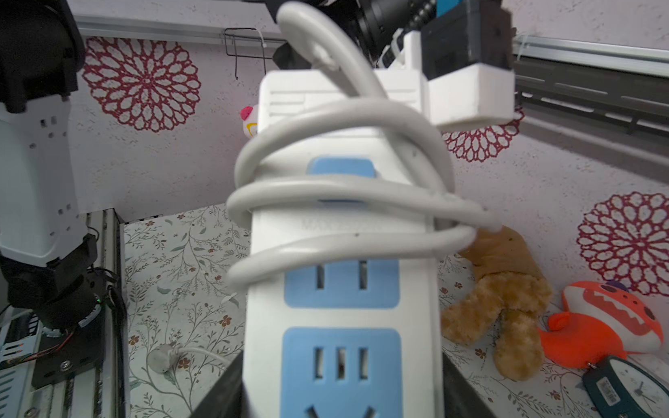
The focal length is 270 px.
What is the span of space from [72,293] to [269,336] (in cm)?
47.4

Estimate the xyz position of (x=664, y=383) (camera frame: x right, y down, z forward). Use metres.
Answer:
(0.542, 0.268, 0.425)

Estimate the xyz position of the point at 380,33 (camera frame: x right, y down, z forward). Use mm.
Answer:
(35, -125, 208)

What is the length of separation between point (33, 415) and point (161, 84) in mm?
573

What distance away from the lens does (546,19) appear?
49.2cm

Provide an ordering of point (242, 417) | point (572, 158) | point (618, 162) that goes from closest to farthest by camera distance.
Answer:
point (242, 417), point (618, 162), point (572, 158)

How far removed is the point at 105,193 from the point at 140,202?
0.232ft

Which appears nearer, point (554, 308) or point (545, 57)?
point (545, 57)

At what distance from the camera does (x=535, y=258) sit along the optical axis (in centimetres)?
60.1

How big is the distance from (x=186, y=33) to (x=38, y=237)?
18.53 inches

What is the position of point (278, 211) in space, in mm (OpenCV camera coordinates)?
(-17, 1, 84)

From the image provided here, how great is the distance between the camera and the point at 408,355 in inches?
2.92

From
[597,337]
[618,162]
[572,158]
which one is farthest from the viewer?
[572,158]

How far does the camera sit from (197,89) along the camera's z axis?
662mm

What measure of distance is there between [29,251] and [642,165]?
87.1 centimetres

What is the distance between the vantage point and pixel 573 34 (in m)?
0.467

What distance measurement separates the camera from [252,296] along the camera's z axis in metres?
0.080

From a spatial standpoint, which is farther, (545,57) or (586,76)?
(545,57)

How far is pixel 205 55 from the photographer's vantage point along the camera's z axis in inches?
25.16

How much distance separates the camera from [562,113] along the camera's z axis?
43.0cm

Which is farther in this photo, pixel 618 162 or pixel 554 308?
pixel 554 308

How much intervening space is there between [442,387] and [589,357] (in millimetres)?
534

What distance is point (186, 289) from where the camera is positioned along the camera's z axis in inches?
19.93
